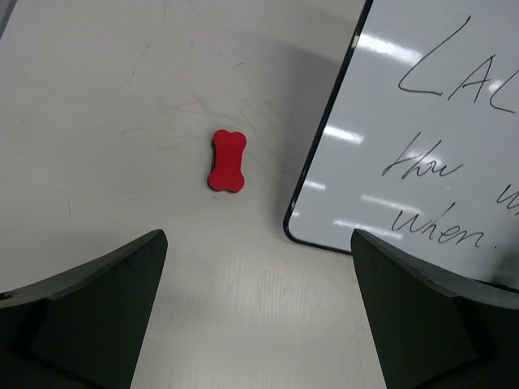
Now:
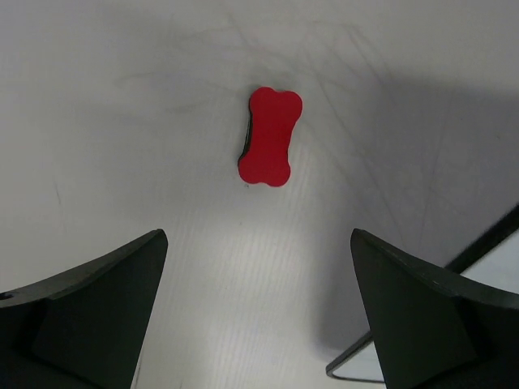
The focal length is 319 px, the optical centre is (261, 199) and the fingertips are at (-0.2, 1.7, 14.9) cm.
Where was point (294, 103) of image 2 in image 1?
[241, 138]
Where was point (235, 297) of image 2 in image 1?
[214, 288]
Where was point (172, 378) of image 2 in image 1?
[159, 381]
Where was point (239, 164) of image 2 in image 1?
[208, 180]
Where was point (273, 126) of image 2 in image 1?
[229, 151]
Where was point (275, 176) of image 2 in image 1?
[234, 184]
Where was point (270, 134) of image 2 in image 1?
[228, 157]
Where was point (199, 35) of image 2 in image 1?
[177, 106]
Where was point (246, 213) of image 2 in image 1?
[215, 217]
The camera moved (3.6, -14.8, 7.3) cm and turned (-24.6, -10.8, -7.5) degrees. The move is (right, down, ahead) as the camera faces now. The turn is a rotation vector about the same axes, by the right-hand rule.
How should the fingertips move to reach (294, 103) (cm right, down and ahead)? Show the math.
In image 1: (241, 138)
Lens distortion: small
Corrected for the turn = (241, 138) rotated by (24.6, 10.8, 7.5) degrees = (325, -28)
Parallax in y = -28 - 103 = -131 px
Pixels from centre = -28 - 199 = -227 px
Depth = (focal length * move down - pixels from centre * move ahead) / parallax = (319 * (-14.8) - (-227) * 7.3) / (-131) = (-4721.2 - (-1657.1)) / (-131) = -3064.1 / (-131) = 23.4 cm
Right of the camera = (x - centre x) * depth / focal length = (294 - 261) * 23.4 / 319 = 2.4 cm
Down from the camera = (y - centre y) * depth / focal length = (103 - 199) * 23.4 / 319 = -7.0 cm
Offset = (right, down, depth) - fingertips = (2.4, -7.0, 23.4) - (-0.2, 1.7, 14.9) = (2.6, -8.7, 8.5) cm
Would closing now pinch that exact spot? no
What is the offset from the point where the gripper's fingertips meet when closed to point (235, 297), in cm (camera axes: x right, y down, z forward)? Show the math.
In image 1: (214, 288)
Lens distortion: small
Corrected for the turn = (214, 288) rotated by (24.6, 10.8, 7.5) degrees = (274, 145)
Parallax in y = 145 - 297 = -152 px
Pixels from centre = 145 - 199 = -54 px
Depth = (focal length * move down - pixels from centre * move ahead) / parallax = (319 * (-14.8) - (-54) * 7.3) / (-152) = (-4721.2 - (-394.2)) / (-152) = -4327 / (-152) = 28.5 cm
Right of the camera = (x - centre x) * depth / focal length = (235 - 261) * 28.5 / 319 = -2.3 cm
Down from the camera = (y - centre y) * depth / focal length = (297 - 199) * 28.5 / 319 = 8.8 cm
Offset = (right, down, depth) - fingertips = (-2.3, 8.8, 28.5) - (-0.2, 1.7, 14.9) = (-2.1, 7.1, 13.6) cm
Would closing now pinch that exact spot? no
